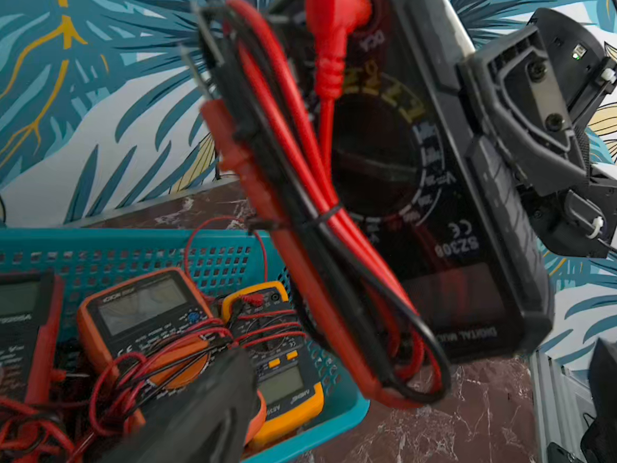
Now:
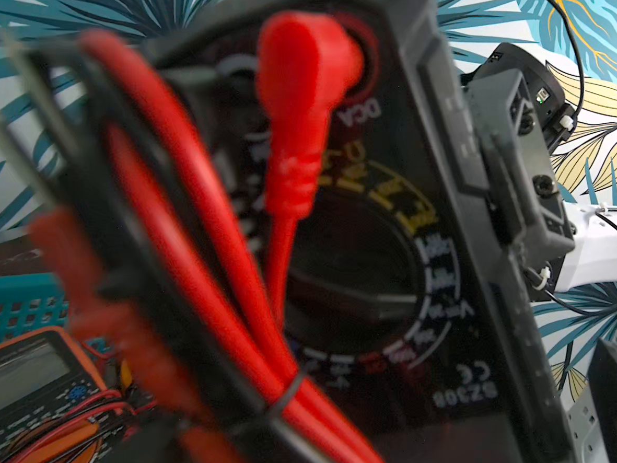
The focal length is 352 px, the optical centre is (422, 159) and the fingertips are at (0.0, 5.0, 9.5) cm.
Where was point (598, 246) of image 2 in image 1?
out of view
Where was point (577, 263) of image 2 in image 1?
out of view
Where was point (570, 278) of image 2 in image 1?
out of view
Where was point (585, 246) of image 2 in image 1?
out of view
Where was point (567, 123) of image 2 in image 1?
[609, 75]
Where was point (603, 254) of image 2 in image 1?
out of view
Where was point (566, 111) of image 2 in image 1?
[607, 64]
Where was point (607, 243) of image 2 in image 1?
out of view
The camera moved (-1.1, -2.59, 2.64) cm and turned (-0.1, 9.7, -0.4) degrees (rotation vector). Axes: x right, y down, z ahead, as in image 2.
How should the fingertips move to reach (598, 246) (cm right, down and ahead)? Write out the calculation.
Match in image 1: out of view, so can't triangulate
Depth ≈ 26.9 cm
Right of the camera ≈ 13.5 cm
Down from the camera ≈ 6.2 cm
Offset = (right, down, depth) - fingertips = (13.5, 6.2, 26.9) - (0.0, 5.0, 9.5) = (13.5, 1.2, 17.4) cm
Would the fingertips close on that exact spot? no
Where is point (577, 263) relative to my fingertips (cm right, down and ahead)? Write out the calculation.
Match in image 1: out of view, so can't triangulate
Depth ≈ 26.3 cm
Right of the camera ≈ 11.6 cm
Down from the camera ≈ 7.3 cm
Offset = (right, down, depth) - fingertips = (11.6, 7.3, 26.3) - (0.0, 5.0, 9.5) = (11.6, 2.3, 16.8) cm
Would the fingertips close on that exact spot? no
